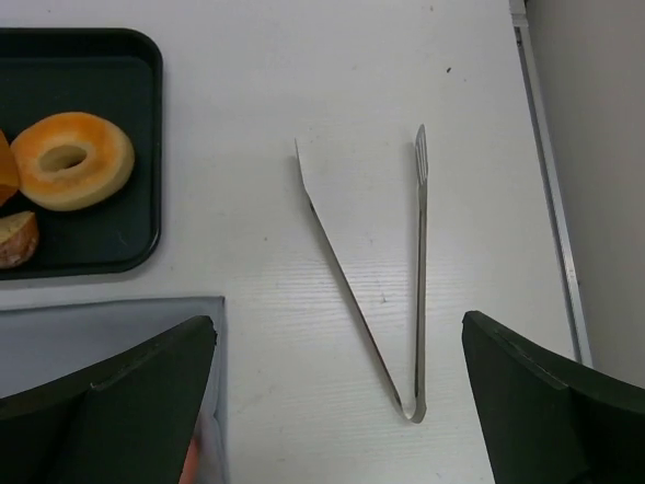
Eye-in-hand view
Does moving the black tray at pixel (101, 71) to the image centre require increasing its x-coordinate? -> yes
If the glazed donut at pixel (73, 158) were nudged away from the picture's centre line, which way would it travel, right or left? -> left
